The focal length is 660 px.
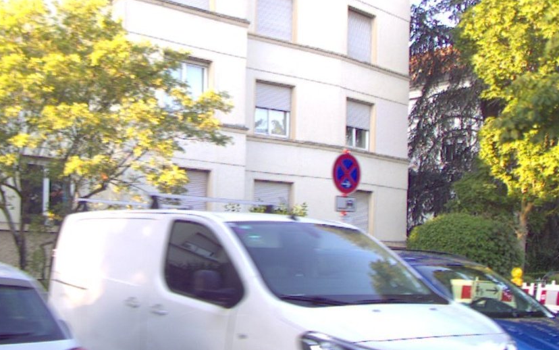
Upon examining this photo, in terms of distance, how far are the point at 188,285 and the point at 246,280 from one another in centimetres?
50

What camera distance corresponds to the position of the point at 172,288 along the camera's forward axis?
5.00m

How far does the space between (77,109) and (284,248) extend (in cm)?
642

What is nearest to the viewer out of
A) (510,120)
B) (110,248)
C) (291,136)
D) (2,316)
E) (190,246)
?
(2,316)

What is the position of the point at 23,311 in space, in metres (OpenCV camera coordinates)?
(-1.51, 0.76, 3.71)

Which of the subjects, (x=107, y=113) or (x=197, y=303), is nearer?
(x=197, y=303)

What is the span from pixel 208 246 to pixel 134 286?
3.53ft

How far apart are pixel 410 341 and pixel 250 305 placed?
978mm

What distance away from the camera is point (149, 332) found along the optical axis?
507cm

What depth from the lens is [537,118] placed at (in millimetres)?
11129

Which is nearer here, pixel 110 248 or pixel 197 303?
pixel 197 303

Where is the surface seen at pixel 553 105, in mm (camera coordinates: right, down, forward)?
(4040, -937, 11193)

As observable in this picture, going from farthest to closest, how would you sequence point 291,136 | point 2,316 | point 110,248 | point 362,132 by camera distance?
1. point 362,132
2. point 291,136
3. point 110,248
4. point 2,316

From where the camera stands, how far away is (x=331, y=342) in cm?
382

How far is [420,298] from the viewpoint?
4.77 meters

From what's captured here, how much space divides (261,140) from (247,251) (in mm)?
16909

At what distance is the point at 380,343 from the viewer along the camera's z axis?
3.83m

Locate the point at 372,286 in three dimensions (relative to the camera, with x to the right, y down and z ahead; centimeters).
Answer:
(61, 72, 461)

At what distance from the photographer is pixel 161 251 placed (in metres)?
5.25

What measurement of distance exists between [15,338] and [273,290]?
1.67m

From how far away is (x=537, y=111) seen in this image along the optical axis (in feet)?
36.9

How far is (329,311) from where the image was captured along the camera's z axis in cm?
406

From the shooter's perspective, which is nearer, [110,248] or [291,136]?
[110,248]
